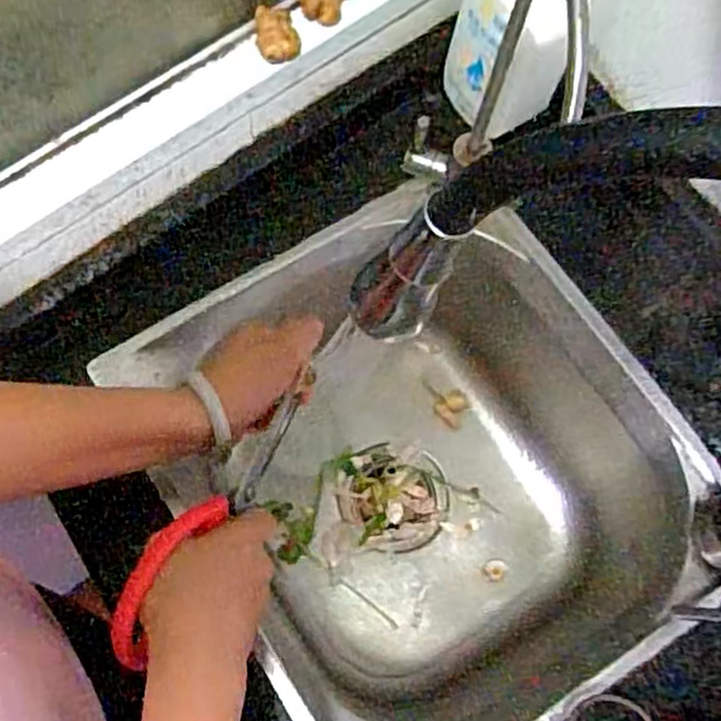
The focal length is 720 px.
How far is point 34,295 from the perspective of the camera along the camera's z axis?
51.5 centimetres

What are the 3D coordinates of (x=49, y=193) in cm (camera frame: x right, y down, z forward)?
(-22.3, -11.9, 50.5)

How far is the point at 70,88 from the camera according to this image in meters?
0.470

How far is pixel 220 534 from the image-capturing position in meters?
0.397

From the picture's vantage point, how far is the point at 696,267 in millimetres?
594

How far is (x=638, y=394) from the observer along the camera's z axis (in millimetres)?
595

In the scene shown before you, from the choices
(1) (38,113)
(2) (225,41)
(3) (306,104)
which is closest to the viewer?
(1) (38,113)

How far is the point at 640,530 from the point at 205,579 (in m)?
0.453

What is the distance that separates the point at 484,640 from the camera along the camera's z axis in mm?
660

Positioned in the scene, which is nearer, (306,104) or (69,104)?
(69,104)

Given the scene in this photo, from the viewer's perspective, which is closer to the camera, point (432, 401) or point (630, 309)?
point (630, 309)

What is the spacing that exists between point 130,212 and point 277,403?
19.2 cm

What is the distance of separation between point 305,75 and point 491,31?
148 mm

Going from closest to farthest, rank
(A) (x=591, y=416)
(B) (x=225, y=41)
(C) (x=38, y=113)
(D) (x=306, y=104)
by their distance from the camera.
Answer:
(C) (x=38, y=113), (B) (x=225, y=41), (D) (x=306, y=104), (A) (x=591, y=416)

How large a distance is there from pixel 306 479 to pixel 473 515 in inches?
6.63

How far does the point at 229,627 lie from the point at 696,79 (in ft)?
1.714

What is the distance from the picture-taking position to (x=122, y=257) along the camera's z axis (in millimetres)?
544

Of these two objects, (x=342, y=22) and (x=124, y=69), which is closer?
(x=124, y=69)

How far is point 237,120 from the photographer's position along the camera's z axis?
0.543 meters

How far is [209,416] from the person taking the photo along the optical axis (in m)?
0.454

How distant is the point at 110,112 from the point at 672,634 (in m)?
0.538

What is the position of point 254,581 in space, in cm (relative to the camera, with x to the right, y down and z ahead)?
(-6.2, 13.0, 40.5)

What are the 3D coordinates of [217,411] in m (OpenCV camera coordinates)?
(-0.093, 0.033, 0.456)
